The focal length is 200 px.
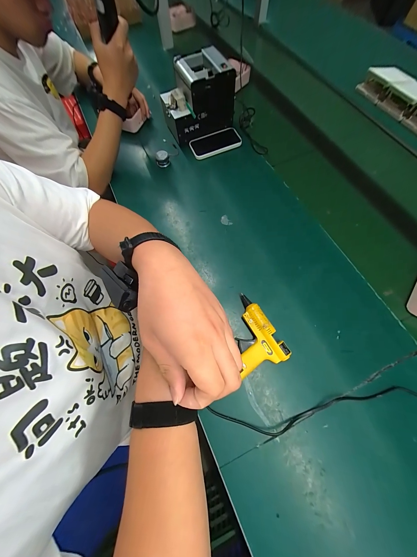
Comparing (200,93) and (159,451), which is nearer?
(159,451)

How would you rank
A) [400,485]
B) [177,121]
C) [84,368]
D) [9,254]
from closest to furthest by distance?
[9,254], [84,368], [400,485], [177,121]

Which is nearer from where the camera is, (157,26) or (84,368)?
(84,368)

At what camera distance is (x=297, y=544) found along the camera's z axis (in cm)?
29.8

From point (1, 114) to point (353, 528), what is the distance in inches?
38.59

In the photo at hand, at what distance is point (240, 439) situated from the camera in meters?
0.345

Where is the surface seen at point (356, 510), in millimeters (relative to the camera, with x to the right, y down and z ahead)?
(236, 368, 314)

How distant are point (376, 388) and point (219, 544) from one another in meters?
0.614

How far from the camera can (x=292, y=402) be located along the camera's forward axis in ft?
1.194

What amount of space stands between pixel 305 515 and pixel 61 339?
0.443 metres

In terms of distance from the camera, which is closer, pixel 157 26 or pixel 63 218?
pixel 63 218

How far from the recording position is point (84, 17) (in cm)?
87.6

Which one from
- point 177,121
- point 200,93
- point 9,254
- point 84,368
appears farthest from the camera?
point 177,121

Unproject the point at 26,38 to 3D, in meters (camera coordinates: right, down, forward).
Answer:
(-0.413, -0.544, 0.448)

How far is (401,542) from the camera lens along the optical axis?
29.9cm

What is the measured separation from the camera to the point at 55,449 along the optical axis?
0.638 ft

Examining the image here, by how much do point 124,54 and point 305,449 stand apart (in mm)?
878

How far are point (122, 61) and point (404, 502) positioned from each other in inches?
39.25

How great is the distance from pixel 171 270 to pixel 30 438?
192 millimetres

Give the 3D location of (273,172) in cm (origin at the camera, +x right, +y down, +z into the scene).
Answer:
(19.6, -32.0, 59.6)

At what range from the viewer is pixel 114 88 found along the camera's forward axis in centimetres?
46.5

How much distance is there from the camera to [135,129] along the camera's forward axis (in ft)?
2.120

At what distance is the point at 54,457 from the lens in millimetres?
192
